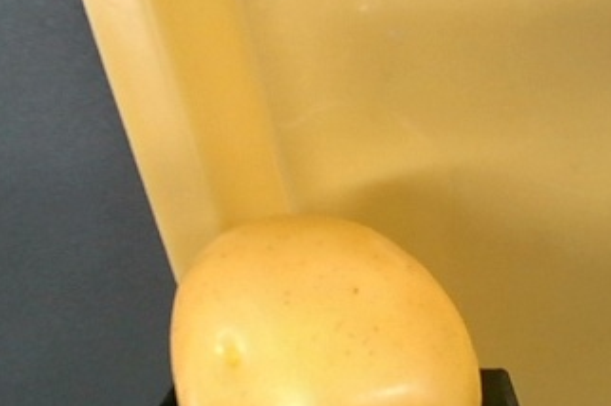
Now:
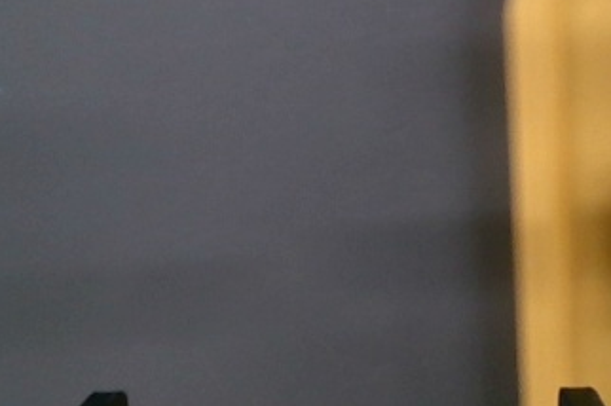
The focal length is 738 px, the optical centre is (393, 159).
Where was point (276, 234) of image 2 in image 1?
out of view
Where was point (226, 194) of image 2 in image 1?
out of view
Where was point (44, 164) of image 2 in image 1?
out of view
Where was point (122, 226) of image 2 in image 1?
out of view
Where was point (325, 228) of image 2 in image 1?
out of view
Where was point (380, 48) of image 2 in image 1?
out of view
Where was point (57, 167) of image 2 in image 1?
out of view
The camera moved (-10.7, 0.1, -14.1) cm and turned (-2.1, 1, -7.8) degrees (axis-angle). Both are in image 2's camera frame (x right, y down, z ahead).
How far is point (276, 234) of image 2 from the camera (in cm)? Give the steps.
Same point in image 1: out of view, so can't triangulate
Depth by eye: about 34.7 cm
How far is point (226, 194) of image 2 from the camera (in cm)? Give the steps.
Same point in image 1: out of view, so can't triangulate
Depth by eye: about 34.2 cm
